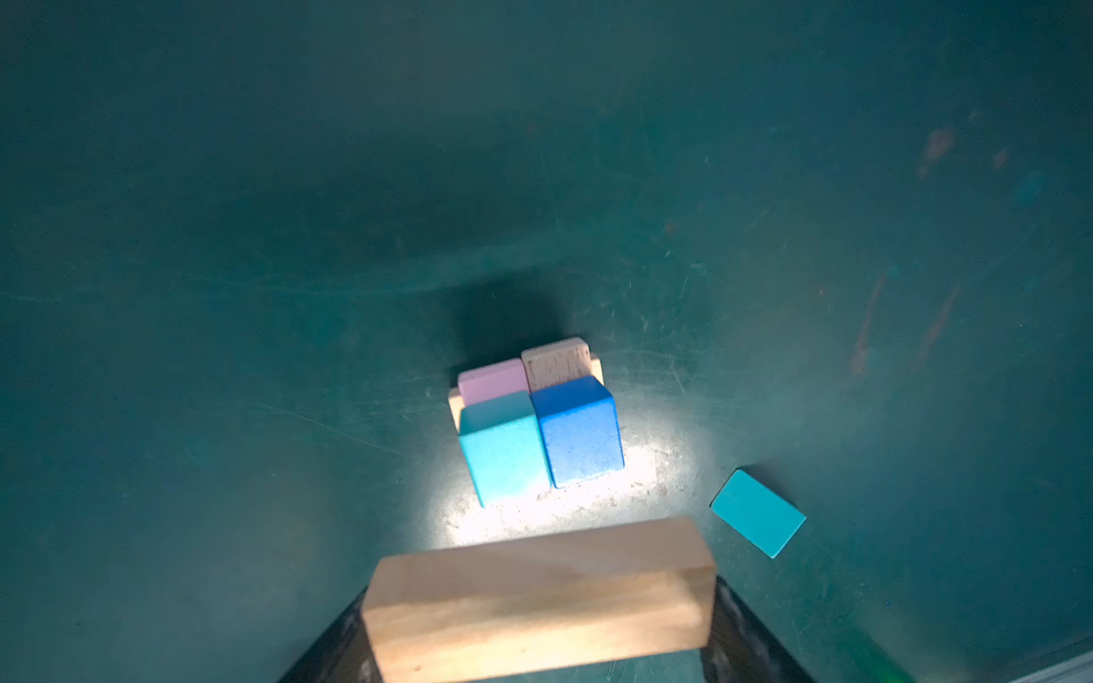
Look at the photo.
[INFO] the teal cube at column 498, row 423 breadth: 1.2in
[INFO] the teal cube at column 498, row 423 depth from viewpoint: 5.8in
[INFO] the teal cube at column 498, row 423 distance from the wooden bar at column 590, row 596: 3.0in
